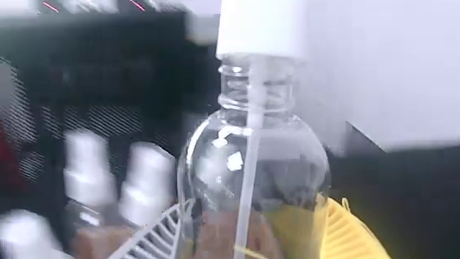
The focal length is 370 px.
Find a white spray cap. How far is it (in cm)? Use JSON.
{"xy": [263, 11], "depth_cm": 8.5}
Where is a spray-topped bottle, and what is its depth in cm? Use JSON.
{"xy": [254, 168], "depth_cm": 9.2}
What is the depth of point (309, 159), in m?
0.096
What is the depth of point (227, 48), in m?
0.089
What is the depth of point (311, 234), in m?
0.099
